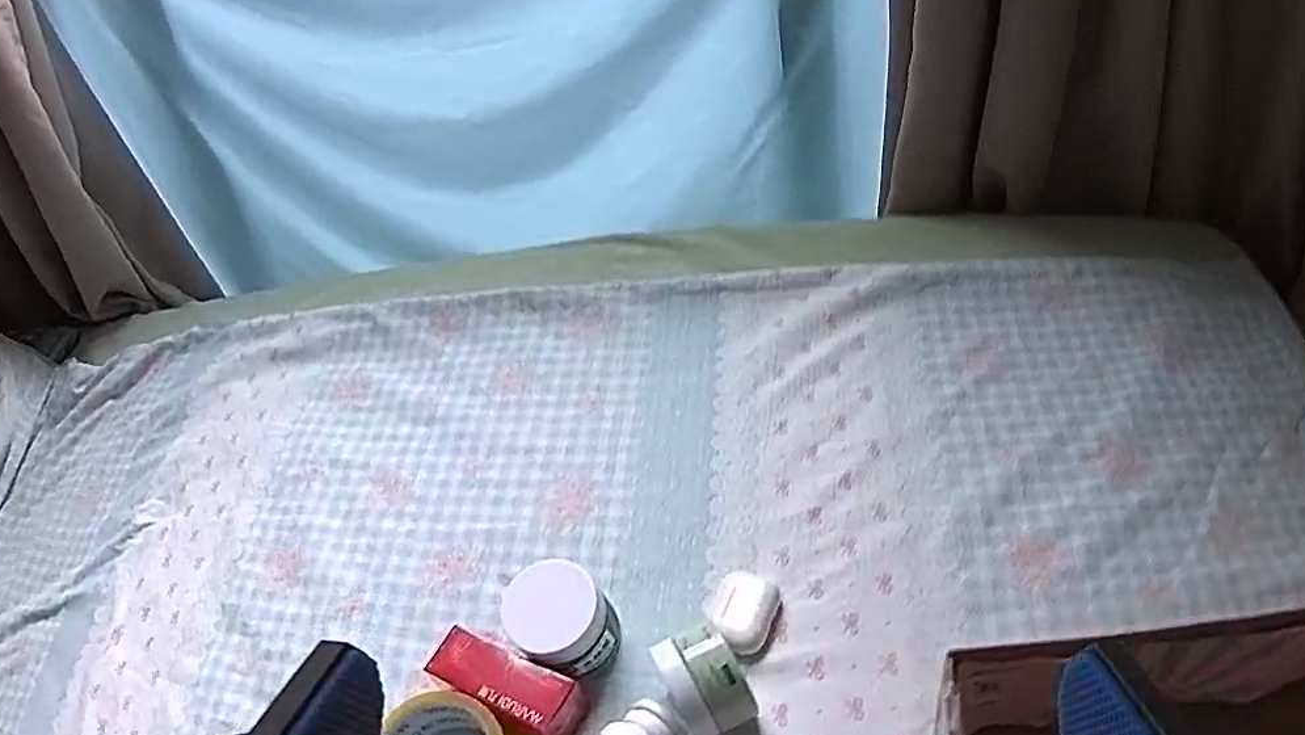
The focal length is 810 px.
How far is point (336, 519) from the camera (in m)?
0.65
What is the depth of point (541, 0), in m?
0.89
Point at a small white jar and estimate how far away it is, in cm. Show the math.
Position in the image: (558, 618)
Edge pixels: (521, 570), (596, 671)
Apparent span = sqrt((596 - 521)**2 + (671 - 570)**2) = 126 px
Actual span ~ 8.5 cm
Depth = focal length * actual span / apparent span = 810 * 8.5 / 126 = 54.6 cm
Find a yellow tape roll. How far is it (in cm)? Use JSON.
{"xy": [441, 714], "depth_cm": 49.6}
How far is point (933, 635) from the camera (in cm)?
51.7
